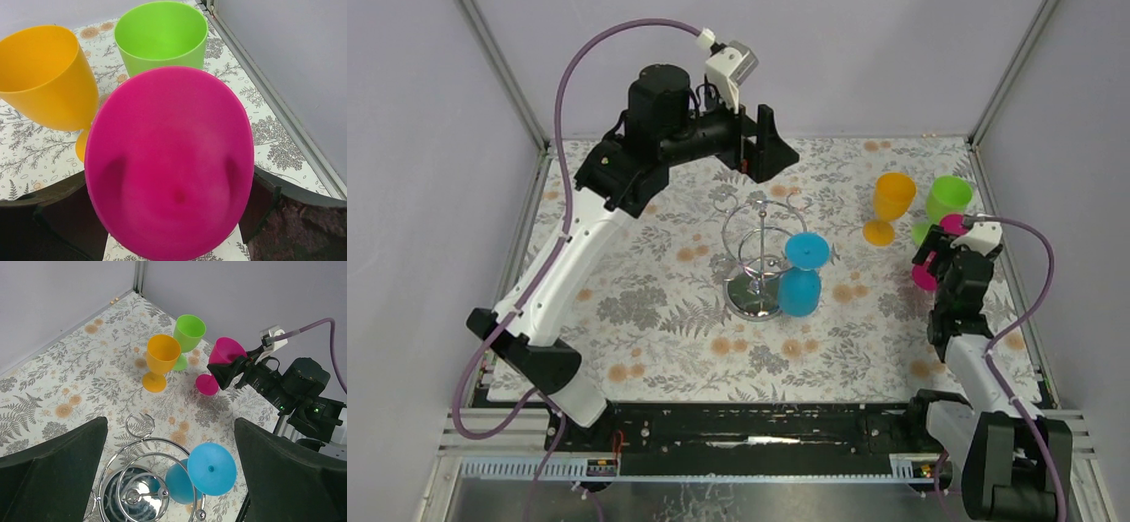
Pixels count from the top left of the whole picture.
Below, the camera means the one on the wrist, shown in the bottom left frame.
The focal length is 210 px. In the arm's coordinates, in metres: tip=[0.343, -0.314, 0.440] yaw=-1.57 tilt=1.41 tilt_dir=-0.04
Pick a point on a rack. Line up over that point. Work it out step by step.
Rack: at (135, 478)
Spot straight below the gripper: (128, 488)
Error right in the picture ≈ 0.016 m
Error up in the picture ≈ 0.022 m
Picture right, in the arm's axes = (cos(yaw), sin(yaw)) = (cos(-1.57), sin(-1.57)) = (0.001, -1.000)
Picture up, in the arm's axes = (-sin(yaw), cos(yaw)) = (1.000, 0.001)
Move = error right * picture right + error up * picture up = 0.016 * (0.001, -1.000) + 0.022 * (1.000, 0.001) = (0.022, -0.016) m
Goal = tip + move = (0.343, -0.314) + (0.022, -0.016) = (0.365, -0.330) m
Distance to move = sqrt(0.022^2 + (-0.016)^2) = 0.027 m
Already lined up (within 0.02 m)? 0.027 >= 0.02, so no
